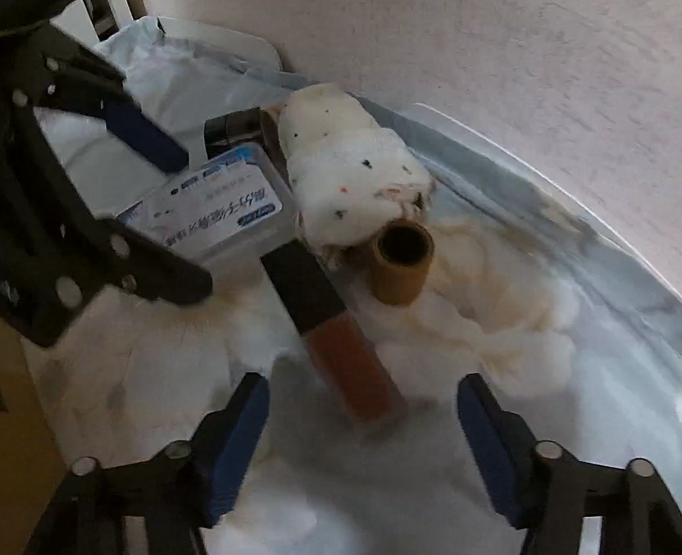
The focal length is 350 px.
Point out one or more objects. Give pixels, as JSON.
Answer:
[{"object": "lip gloss tube", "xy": [333, 323]}, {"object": "rolled sock", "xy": [350, 175]}]

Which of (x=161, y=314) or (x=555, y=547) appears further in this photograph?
(x=161, y=314)

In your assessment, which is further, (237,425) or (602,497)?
(237,425)

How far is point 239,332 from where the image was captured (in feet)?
0.467

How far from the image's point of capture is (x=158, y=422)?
5.08 inches

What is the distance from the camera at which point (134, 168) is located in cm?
19.2

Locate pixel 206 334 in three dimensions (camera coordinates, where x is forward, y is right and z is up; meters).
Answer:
(0.144, -0.059, -0.024)

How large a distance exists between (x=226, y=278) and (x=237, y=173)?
50 mm

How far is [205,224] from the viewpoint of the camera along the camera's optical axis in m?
0.147

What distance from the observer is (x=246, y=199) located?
0.492 feet

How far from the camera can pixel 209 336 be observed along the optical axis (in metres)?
0.143

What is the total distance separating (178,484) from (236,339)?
8.3 centimetres

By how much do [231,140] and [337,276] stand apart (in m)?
0.092

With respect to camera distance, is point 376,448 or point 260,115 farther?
point 260,115

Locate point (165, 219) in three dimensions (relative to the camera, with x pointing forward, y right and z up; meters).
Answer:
(0.150, -0.084, 0.028)

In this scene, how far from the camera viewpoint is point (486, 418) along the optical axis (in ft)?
0.274

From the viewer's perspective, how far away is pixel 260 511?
0.354 ft

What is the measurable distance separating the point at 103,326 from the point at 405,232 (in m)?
0.157
